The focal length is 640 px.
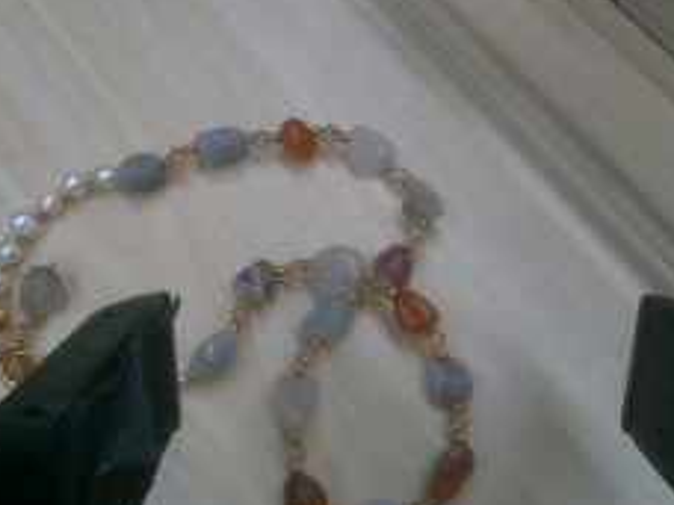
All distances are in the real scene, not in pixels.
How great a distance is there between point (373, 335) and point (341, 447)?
0.023m

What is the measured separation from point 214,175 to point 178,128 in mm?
15

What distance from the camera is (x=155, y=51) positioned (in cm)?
15.5

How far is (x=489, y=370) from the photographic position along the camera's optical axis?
12.5 cm

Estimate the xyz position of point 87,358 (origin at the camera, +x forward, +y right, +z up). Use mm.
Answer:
(73, -29, -12)

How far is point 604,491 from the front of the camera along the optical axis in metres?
0.117

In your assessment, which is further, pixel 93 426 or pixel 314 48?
pixel 314 48

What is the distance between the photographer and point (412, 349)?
127 millimetres

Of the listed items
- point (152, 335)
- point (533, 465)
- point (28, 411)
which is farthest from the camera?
point (533, 465)

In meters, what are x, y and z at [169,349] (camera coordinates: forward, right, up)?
(0.090, -0.023, -0.014)

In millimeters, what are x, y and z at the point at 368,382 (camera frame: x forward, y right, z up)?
(125, 6, -26)

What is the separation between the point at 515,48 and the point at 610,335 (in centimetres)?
6.9

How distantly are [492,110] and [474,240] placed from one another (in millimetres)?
32

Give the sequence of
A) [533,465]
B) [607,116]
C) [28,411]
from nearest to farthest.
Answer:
[28,411] → [533,465] → [607,116]

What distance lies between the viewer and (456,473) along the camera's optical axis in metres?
0.117

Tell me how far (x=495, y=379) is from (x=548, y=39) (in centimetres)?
8.1

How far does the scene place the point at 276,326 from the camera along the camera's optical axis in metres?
0.130

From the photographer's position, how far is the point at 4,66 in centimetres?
15.6

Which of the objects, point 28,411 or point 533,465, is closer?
point 28,411

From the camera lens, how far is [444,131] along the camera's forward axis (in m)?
0.144

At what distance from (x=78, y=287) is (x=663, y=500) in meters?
0.123

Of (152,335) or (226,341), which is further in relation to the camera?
(226,341)

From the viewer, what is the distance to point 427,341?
12.8 centimetres
